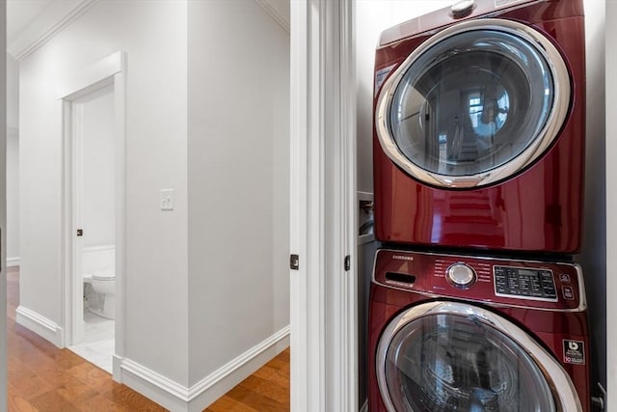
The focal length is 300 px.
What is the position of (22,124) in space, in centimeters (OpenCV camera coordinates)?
(-269, -76, 281)

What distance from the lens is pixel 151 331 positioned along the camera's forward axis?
5.70 feet

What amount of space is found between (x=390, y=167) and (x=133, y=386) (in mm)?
1954

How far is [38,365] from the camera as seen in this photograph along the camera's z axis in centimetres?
209

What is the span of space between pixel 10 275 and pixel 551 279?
672cm

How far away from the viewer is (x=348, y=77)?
3.68 ft

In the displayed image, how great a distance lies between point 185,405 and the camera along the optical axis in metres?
1.56

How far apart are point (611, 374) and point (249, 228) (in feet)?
5.69

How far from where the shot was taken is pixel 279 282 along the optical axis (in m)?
2.26

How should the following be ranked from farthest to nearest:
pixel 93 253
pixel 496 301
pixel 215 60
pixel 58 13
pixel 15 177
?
pixel 15 177 → pixel 93 253 → pixel 58 13 → pixel 215 60 → pixel 496 301

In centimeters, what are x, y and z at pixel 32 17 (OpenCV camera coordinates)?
(-224, -152, 242)

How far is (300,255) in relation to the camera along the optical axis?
3.34 ft

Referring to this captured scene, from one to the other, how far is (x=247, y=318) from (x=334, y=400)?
1017 millimetres

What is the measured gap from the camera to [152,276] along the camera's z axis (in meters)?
1.73

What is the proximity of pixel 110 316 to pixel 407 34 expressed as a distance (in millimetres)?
3377

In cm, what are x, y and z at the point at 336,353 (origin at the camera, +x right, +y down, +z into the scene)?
(10, 54, 109)

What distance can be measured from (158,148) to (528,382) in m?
1.91

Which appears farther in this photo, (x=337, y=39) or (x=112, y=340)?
(x=112, y=340)

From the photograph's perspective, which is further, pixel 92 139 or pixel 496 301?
pixel 92 139

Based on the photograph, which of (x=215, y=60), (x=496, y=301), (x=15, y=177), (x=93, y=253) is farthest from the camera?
(x=15, y=177)

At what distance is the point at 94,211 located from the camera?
371 centimetres

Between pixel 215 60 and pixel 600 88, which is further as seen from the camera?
pixel 215 60

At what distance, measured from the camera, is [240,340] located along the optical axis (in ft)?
6.32
